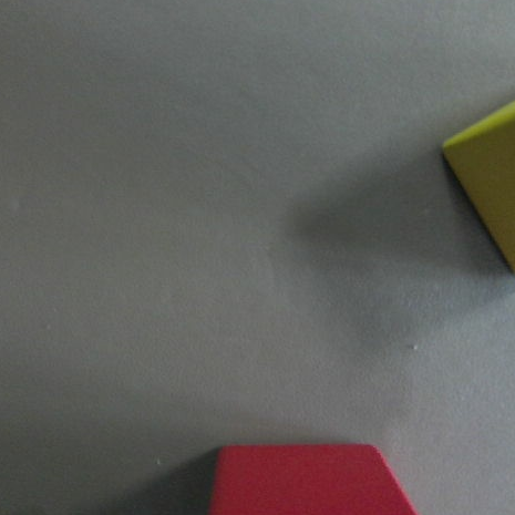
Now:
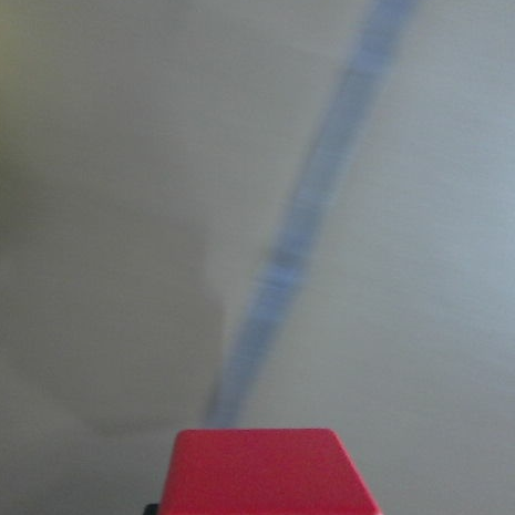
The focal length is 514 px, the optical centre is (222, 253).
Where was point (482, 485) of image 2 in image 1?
out of view
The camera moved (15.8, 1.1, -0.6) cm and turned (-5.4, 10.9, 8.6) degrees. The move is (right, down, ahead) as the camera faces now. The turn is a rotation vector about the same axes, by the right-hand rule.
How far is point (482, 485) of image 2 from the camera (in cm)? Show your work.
In image 1: out of view, so can't triangulate
Estimated depth ~ 22.3 cm
